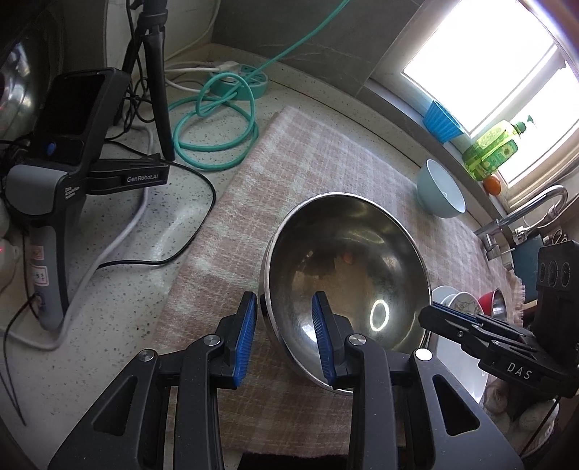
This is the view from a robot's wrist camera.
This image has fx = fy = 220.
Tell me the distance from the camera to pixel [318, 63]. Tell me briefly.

Estimated at 0.350 meters.

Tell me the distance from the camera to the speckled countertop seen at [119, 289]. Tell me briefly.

Estimated at 0.163 meters.

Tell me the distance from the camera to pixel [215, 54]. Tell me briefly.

Estimated at 0.351 meters.

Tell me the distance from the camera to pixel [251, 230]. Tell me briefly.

Estimated at 0.204 meters.

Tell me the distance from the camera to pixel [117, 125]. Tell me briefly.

Estimated at 0.220 meters.

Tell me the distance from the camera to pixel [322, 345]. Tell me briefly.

Estimated at 0.085 meters.

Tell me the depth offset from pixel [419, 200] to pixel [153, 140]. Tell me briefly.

Something like -0.101 meters.

